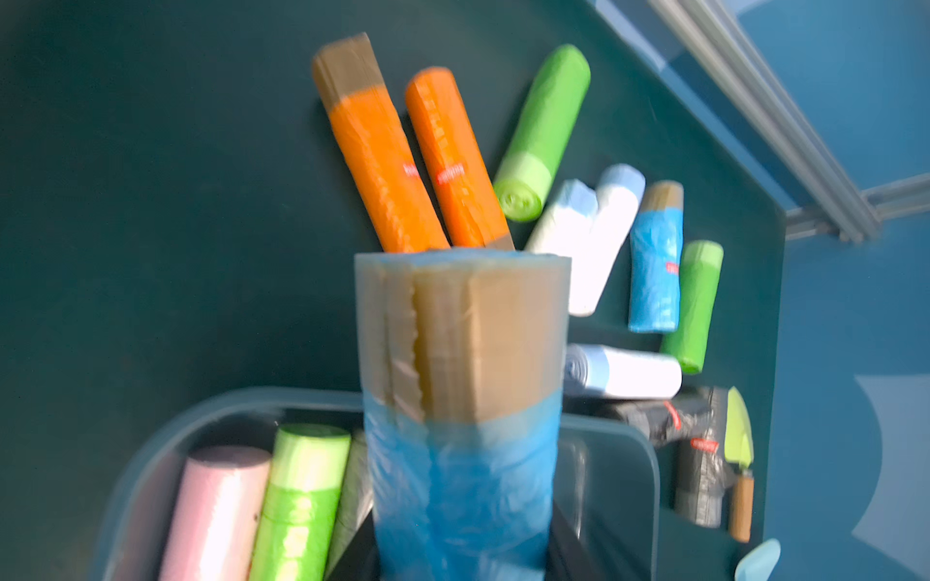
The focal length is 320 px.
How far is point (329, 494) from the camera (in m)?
0.190
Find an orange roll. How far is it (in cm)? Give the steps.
Position in the image: (472, 214)
Edges: (430, 173), (480, 155)
Span in the image = sqrt((480 - 430)**2 + (173 - 155)**2) = 53 px
Physical span ~ 4.0 cm
Distance = focal length * physical span / span in the image = 320 * 4.0 / 53 = 24.2 cm
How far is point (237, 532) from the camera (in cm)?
16.9
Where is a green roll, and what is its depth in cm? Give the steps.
Position in the image: (531, 160)
Edges: (518, 123), (567, 142)
Span in the image = sqrt((567 - 518)**2 + (142 - 123)**2) = 53 px
Physical span ~ 4.5 cm
Distance = focal length * physical span / span in the image = 320 * 4.5 / 53 = 27.2 cm
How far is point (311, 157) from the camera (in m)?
0.228
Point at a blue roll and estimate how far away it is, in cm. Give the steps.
Position in the image: (657, 238)
Edges: (655, 332), (657, 182)
Span in the image = sqrt((657 - 655)**2 + (332 - 182)**2) = 150 px
Physical span ~ 15.0 cm
Distance = focal length * physical span / span in the image = 320 * 15.0 / 150 = 32.0 cm
